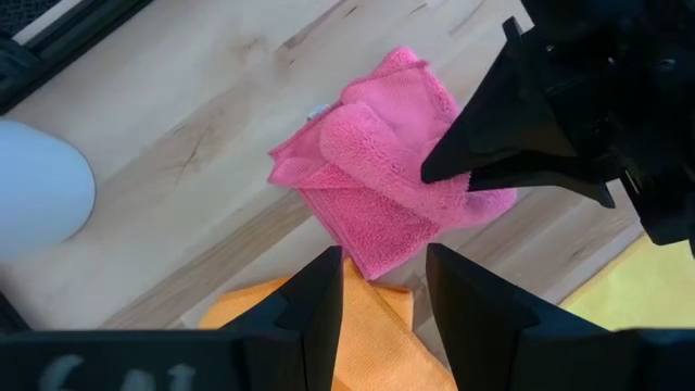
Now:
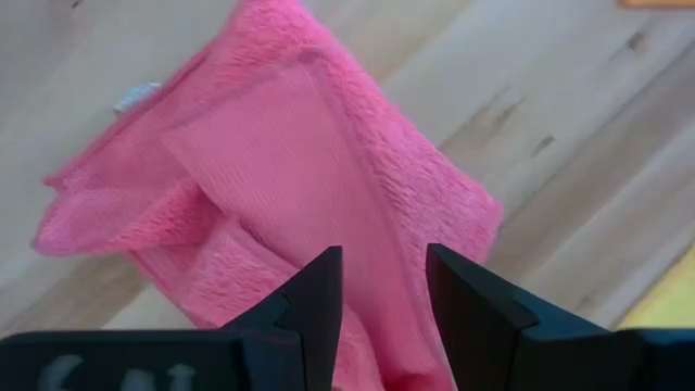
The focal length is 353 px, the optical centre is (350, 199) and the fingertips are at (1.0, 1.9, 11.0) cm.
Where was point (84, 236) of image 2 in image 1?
[291, 177]
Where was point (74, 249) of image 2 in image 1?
[287, 182]
